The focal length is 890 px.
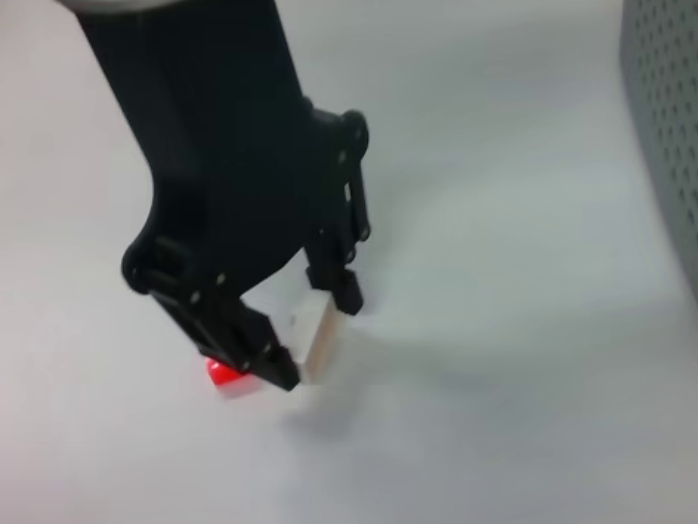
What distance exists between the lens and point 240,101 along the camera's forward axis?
0.209 metres

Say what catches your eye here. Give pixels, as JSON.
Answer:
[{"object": "block", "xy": [225, 375]}]

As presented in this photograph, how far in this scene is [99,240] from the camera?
38.7 centimetres

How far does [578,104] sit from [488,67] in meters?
0.049

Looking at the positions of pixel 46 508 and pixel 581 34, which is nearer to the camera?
pixel 46 508

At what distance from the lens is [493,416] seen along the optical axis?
12.05 inches

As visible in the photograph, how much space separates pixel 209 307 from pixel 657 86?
18.7 cm

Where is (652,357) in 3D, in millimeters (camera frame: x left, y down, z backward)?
(-107, 34, -310)

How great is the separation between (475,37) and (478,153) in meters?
0.078

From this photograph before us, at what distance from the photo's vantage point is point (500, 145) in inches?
15.17

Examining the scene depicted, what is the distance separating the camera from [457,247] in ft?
1.163

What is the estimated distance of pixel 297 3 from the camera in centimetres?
47.1

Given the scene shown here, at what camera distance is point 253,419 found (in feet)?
1.052

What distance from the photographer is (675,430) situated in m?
0.292

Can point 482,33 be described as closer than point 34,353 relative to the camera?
No

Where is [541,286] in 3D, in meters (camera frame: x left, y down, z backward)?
(-0.073, 0.009, -0.336)

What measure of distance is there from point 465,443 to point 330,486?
4.7cm

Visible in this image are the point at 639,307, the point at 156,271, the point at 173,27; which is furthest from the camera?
the point at 639,307
